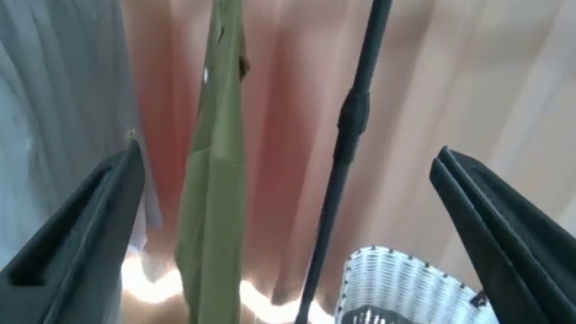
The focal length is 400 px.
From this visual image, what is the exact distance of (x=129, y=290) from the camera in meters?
1.06

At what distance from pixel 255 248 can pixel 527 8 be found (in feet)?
2.50

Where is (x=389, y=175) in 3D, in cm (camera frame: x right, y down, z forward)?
(22.1, 3.0, 90.7)

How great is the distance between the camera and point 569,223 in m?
0.91

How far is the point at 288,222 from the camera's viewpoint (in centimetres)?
99.1

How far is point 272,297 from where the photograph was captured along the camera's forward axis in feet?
3.71

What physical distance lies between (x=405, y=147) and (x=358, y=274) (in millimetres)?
281

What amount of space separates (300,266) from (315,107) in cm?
47.8

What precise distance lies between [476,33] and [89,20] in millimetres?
629

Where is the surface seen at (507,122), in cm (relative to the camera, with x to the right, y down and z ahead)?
(43.6, -7.8, 84.0)

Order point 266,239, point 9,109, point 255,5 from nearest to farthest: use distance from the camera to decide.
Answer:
1. point 9,109
2. point 255,5
3. point 266,239

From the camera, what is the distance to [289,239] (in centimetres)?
102.7

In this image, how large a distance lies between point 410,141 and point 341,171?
36.5 centimetres

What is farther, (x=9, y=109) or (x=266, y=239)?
(x=266, y=239)

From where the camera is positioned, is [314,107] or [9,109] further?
[314,107]

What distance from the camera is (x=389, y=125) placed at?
2.740ft

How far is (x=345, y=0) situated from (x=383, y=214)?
503 mm

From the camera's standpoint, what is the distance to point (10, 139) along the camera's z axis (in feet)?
1.56

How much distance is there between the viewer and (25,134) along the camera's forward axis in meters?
0.48

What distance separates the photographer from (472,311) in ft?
2.40

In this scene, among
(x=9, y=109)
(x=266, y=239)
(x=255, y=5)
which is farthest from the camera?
(x=266, y=239)

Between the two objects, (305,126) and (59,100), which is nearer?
(59,100)

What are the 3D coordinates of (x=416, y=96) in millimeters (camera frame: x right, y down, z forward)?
(244, -125, 799)
